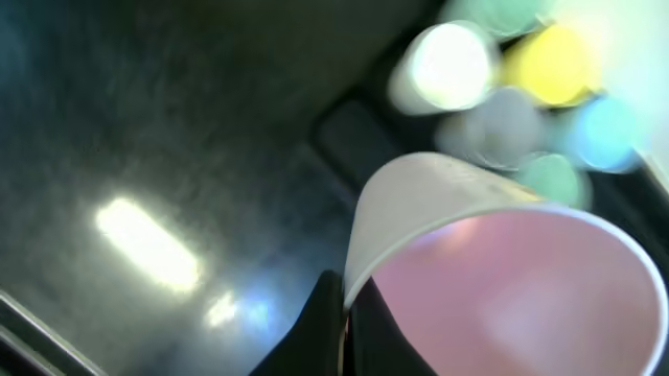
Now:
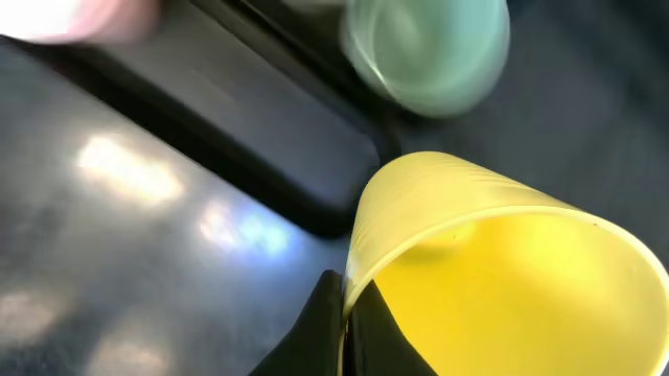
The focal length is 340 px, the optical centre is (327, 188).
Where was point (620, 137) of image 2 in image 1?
hidden
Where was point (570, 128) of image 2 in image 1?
hidden
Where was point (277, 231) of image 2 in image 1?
hidden
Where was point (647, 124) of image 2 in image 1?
[655, 263]
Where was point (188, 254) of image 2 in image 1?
hidden
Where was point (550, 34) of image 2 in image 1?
[591, 196]
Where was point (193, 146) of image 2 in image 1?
hidden
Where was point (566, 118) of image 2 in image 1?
hidden
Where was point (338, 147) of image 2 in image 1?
hidden
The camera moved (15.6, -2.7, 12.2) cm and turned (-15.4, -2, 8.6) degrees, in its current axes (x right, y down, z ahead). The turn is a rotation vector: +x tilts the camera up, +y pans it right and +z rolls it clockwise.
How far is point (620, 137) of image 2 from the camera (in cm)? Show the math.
In image 1: hidden, so can't triangulate
Depth ~ 30.5 cm
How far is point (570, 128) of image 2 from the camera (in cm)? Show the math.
In image 1: hidden, so can't triangulate
Depth ~ 29.2 cm
